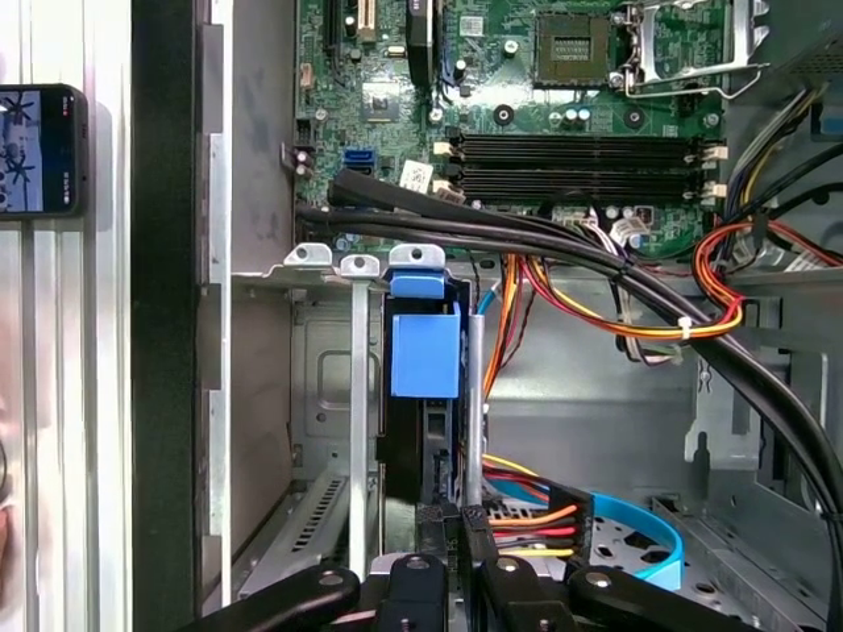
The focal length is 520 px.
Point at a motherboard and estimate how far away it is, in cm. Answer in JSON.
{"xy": [493, 104], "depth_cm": 30.2}
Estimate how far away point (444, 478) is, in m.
0.171
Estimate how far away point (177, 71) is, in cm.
14.7
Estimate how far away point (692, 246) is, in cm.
30.0
